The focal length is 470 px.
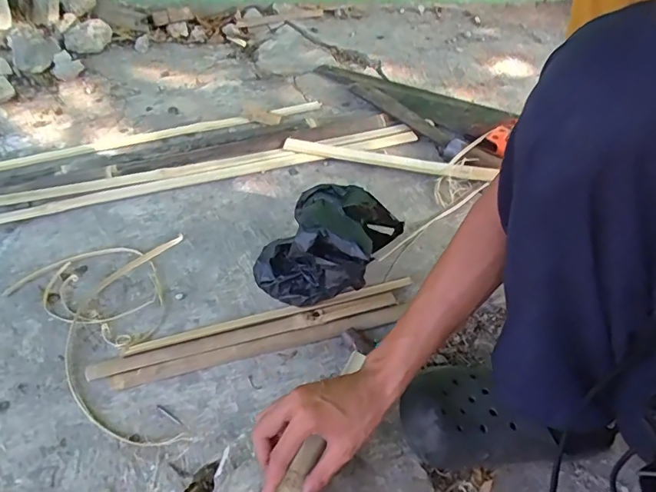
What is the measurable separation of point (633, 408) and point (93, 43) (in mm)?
1185

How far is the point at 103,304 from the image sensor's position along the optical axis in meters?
0.67

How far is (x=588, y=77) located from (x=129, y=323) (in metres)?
0.61

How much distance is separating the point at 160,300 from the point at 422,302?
384 mm

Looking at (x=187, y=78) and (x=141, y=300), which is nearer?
(x=141, y=300)

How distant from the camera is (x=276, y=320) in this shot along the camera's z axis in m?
0.65

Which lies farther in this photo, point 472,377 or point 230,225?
point 230,225

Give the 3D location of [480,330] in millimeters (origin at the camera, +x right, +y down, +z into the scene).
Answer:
(219, 122, 677)

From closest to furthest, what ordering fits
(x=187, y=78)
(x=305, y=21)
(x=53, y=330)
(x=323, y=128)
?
(x=53, y=330) < (x=323, y=128) < (x=187, y=78) < (x=305, y=21)

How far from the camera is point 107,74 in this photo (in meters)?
1.02

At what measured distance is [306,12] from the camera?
1.16m

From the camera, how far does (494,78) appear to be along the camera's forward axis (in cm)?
107.5

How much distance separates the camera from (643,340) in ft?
1.17

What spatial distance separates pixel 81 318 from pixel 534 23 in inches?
48.88

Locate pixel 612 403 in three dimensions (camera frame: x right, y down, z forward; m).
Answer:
(0.260, 0.144, 0.431)

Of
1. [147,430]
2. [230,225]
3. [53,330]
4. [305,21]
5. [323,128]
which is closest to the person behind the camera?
[147,430]

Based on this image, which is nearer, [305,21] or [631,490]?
[631,490]

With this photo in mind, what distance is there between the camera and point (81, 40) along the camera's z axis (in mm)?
1046

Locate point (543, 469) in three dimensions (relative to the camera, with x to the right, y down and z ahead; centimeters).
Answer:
(26.6, 27.5, 58.1)

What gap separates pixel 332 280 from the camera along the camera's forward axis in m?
0.60

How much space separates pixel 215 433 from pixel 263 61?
32.06 inches

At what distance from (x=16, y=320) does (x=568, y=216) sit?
0.70 m

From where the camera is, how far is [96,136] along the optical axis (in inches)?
36.20
